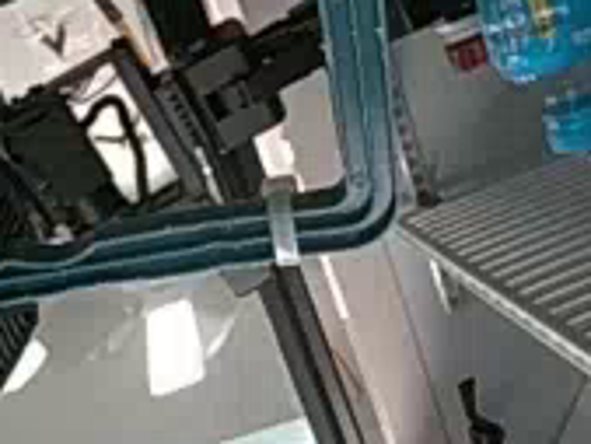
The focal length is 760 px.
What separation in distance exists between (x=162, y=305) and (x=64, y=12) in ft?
0.842

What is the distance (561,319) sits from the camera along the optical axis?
1.198ft

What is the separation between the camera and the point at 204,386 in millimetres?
685

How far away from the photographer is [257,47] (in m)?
0.437

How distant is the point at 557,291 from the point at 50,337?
0.453m

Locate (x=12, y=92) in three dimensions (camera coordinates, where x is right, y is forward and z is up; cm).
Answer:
(-23.5, 63.1, 10.6)

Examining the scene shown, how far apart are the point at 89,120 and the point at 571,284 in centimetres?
29.6

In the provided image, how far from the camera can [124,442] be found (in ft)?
2.277

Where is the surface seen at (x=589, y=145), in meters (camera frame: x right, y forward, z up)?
(0.141, 0.373, 0.036)

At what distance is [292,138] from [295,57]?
16.8 cm

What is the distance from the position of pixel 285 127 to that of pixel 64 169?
200mm

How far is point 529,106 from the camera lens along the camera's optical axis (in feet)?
2.077

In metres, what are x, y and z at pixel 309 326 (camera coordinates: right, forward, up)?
(0.011, 0.636, -0.089)

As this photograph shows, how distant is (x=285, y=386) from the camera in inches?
26.89

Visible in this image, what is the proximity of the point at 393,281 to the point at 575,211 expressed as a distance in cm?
17.7

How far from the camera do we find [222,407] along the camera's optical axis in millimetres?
691

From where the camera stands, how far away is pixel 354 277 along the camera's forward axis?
630 millimetres

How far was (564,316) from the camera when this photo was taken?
36.7cm
